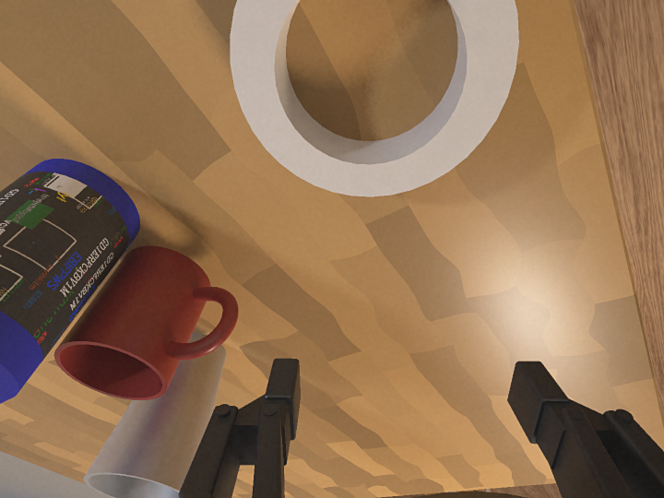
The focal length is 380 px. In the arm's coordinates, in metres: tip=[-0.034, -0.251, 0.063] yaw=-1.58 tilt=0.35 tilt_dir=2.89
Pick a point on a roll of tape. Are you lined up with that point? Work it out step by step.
Roll of tape: at (378, 158)
Spot straight below the gripper: (397, 222)
Gap right in the image ≈ -0.015 m
Gap up in the image ≈ 0.053 m
Image right, in the arm's axes = (cos(yaw), sin(yaw)) = (cos(-1.58), sin(-1.58)) = (-0.009, -1.000)
Image up, in the arm's axes = (-sin(yaw), cos(yaw)) = (1.000, -0.009)
Move = gap right * image right + gap up * image up = -0.015 * (-0.009, -1.000) + 0.053 * (1.000, -0.009) = (0.053, 0.015) m
New position = tip + move = (-0.034, -0.251) + (0.053, 0.015) = (0.019, -0.236) m
Distance to move = sqrt(0.053^2 + 0.015^2) = 0.055 m
Lined up (within 0.02 m)? 0.055 >= 0.02, so no
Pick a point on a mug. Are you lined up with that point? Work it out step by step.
Mug: at (144, 326)
Spot straight below the gripper: (397, 222)
Gap right in the image ≈ -0.144 m
Gap up in the image ≈ -0.038 m
Image right, in the arm's axes = (cos(yaw), sin(yaw)) = (cos(-1.58), sin(-1.58)) = (-0.009, -1.000)
Image up, in the arm's axes = (-sin(yaw), cos(yaw)) = (1.000, -0.009)
Move = gap right * image right + gap up * image up = -0.144 * (-0.009, -1.000) + (-0.038) * (1.000, -0.009) = (-0.037, 0.144) m
New position = tip + move = (-0.034, -0.251) + (-0.037, 0.144) = (-0.071, -0.107) m
Distance to move = sqrt((-0.037)^2 + 0.144^2) = 0.149 m
Lined up (within 0.02 m)? 0.149 >= 0.02, so no
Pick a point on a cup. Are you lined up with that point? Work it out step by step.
Cup: at (160, 433)
Spot straight below the gripper: (397, 222)
Gap right in the image ≈ -0.151 m
Gap up in the image ≈ -0.124 m
Image right, in the arm's axes = (cos(yaw), sin(yaw)) = (cos(-1.58), sin(-1.58)) = (-0.009, -1.000)
Image up, in the arm's axes = (-sin(yaw), cos(yaw)) = (1.000, -0.009)
Move = gap right * image right + gap up * image up = -0.151 * (-0.009, -1.000) + (-0.124) * (1.000, -0.009) = (-0.123, 0.152) m
New position = tip + move = (-0.034, -0.251) + (-0.123, 0.152) = (-0.157, -0.099) m
Distance to move = sqrt((-0.123)^2 + 0.152^2) = 0.196 m
Lined up (within 0.02 m)? 0.196 >= 0.02, so no
